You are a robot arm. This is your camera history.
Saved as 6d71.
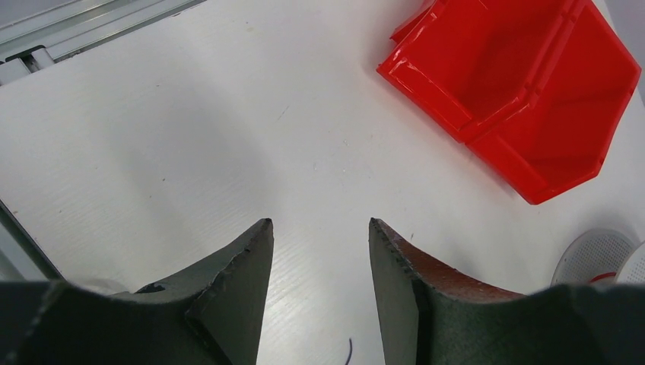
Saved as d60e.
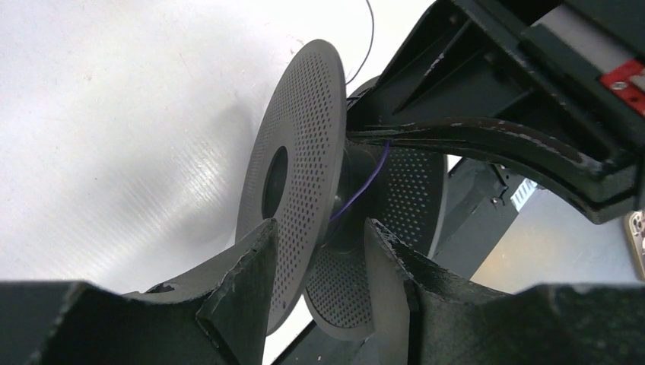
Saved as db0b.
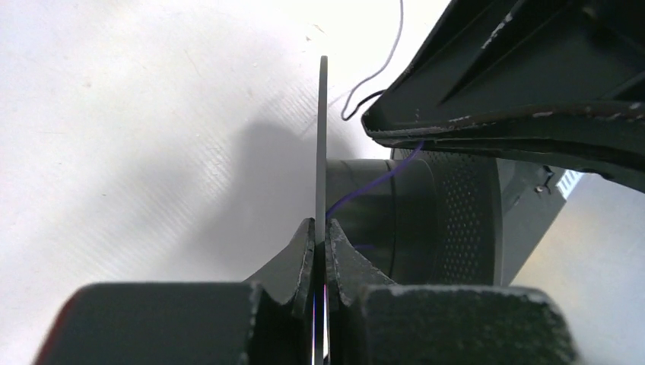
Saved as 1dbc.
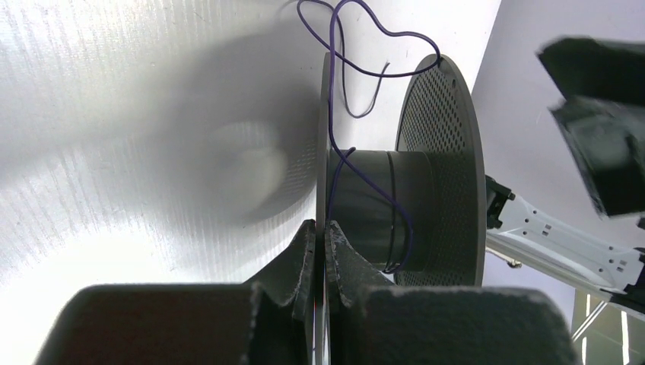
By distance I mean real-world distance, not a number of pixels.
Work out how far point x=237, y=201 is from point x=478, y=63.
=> 64.2 cm
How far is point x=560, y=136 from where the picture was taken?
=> 67.2 cm
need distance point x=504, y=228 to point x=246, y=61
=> 43.3 cm
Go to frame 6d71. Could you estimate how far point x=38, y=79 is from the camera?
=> 24.9 cm
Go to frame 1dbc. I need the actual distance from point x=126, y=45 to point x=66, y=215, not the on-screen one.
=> 8.1 cm
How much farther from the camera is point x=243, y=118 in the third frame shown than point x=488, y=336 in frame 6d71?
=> 23.9 cm
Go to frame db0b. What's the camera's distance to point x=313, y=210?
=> 31.1 cm
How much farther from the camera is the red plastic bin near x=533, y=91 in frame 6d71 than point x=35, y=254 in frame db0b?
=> 6.7 cm
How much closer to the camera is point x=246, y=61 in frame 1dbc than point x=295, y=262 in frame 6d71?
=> 11.2 cm
